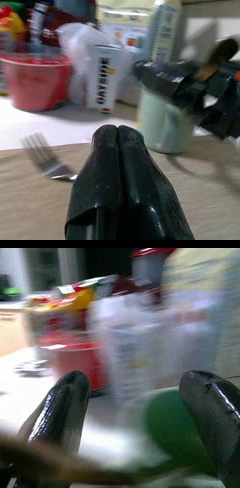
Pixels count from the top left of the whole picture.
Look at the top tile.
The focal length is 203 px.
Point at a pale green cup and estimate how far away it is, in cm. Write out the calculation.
Position in the image: (163, 125)
Opposite edges: (137, 114), (191, 141)
Size in pixels = sqrt((191 - 137)^2 + (141 - 114)^2) = 60 px
True size: about 7.6 cm
Depth = focal length * true size / size in pixels = 203 * 7.6 / 60 = 25.7 cm
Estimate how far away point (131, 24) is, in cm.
36.3
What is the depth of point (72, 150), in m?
0.255
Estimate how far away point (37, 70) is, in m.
0.316
